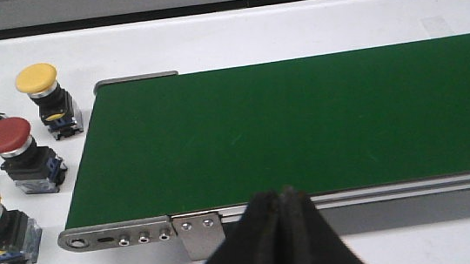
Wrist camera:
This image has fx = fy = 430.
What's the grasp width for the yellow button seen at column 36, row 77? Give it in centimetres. 3.6cm
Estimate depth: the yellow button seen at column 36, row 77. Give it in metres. 0.405m
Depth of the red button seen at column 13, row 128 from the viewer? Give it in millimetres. 364mm
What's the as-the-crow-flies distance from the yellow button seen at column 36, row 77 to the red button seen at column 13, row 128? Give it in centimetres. 6.2cm
